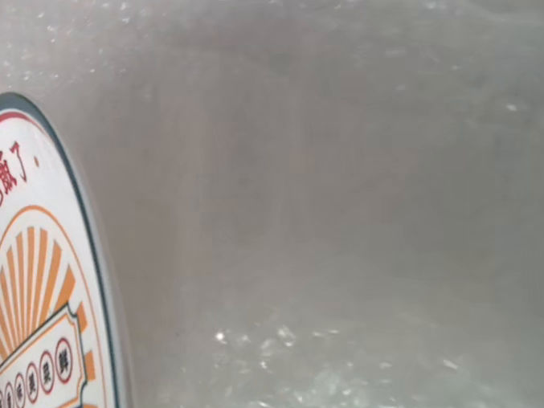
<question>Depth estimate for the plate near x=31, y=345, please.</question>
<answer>5.8 inches</answer>
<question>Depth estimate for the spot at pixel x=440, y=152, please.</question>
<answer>8.5 inches</answer>
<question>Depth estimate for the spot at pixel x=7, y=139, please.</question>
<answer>6.2 inches</answer>
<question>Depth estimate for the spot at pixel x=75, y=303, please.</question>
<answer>4.9 inches</answer>
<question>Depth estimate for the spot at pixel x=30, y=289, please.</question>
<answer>6.0 inches</answer>
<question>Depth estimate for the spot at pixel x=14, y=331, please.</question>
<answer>6.3 inches</answer>
